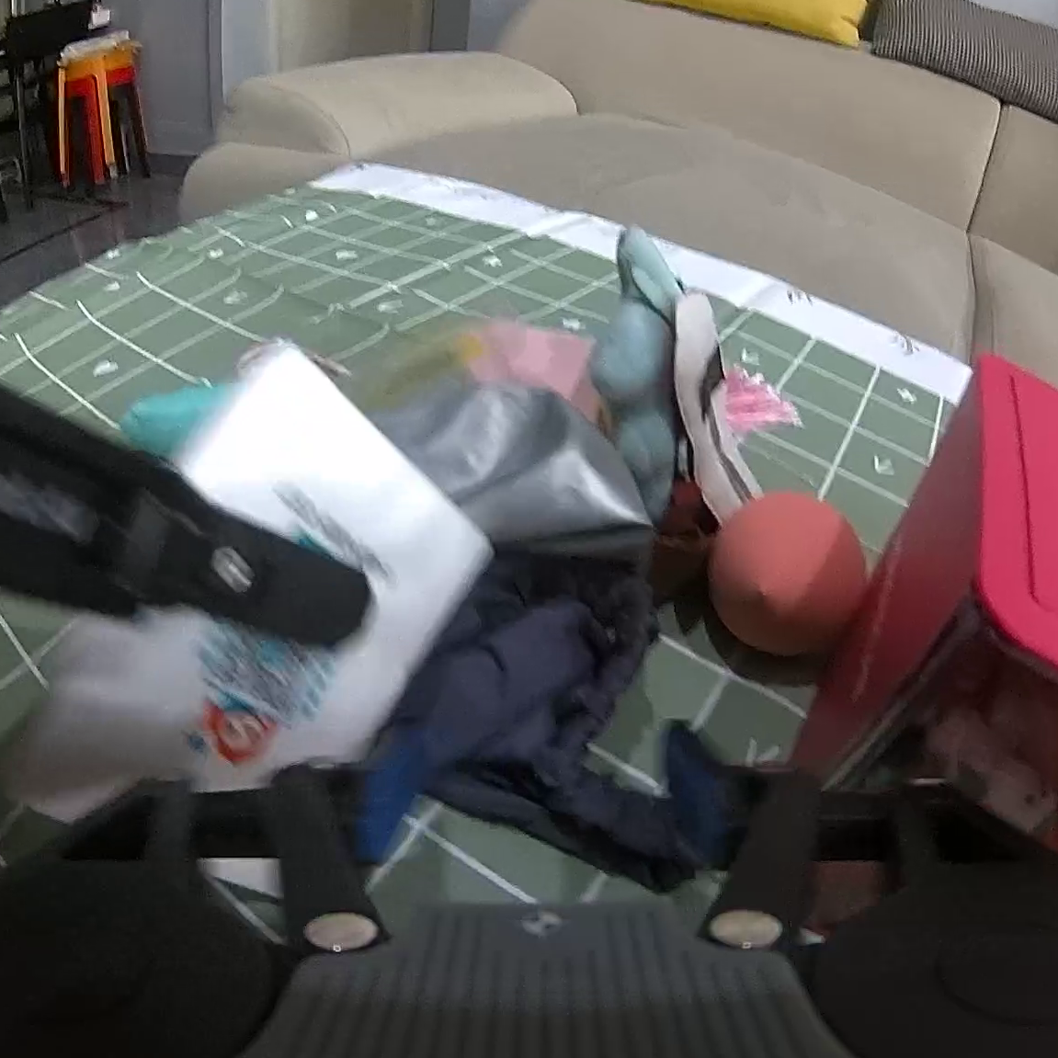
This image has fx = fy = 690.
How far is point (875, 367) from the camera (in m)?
0.396
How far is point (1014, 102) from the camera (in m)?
0.748
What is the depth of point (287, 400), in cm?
12.6
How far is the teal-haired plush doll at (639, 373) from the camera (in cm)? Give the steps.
Physical size: about 2.4 cm
Endpoints: (590, 372), (672, 375)
Apparent size = sqrt((672 - 590)^2 + (375 - 372)^2) = 82 px
Depth = focal length * physical size / apparent size = 690 * 2.4 / 82 = 20.2 cm
